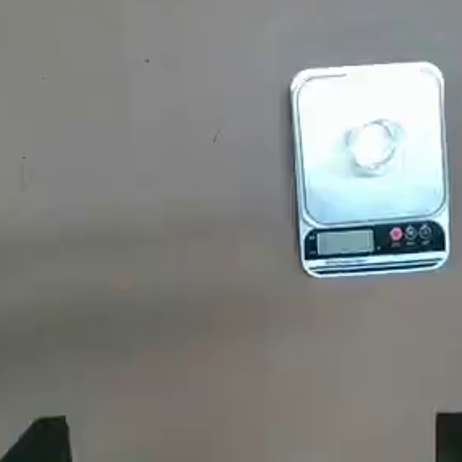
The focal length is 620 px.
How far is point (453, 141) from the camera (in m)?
0.622
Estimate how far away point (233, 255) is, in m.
0.630
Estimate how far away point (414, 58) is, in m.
0.612
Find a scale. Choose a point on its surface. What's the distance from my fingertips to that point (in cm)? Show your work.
Where the fingertips would meet: at (258, 417), depth ≈ 15.6 cm
Scale: at (371, 153), depth ≈ 58.9 cm
Ahead = object depth − fingertip depth = 58.9 − 15.6 = 43.3 cm
Right of the fingertips ≈ 8.3 cm
Down from the fingertips ≈ -9.9 cm
Straight-line distance = √(ahead² + right² + down²) = √(43.3² + 8.3² + (-9.9)²) = 45.2 cm
